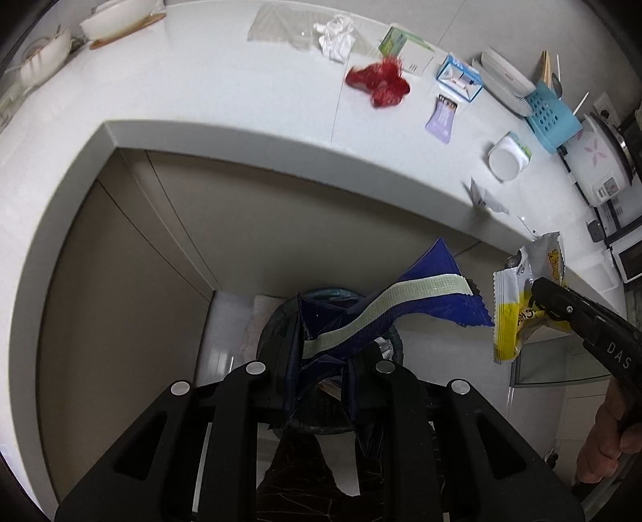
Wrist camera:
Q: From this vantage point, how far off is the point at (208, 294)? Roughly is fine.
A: 76 centimetres.
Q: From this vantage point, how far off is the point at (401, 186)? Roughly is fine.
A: 18 centimetres.
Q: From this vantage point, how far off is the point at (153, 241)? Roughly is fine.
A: 34 centimetres.
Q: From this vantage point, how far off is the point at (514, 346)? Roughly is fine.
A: 13 centimetres.
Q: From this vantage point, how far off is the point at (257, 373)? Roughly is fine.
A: 7 centimetres.
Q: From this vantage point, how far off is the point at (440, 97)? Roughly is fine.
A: 22 centimetres.
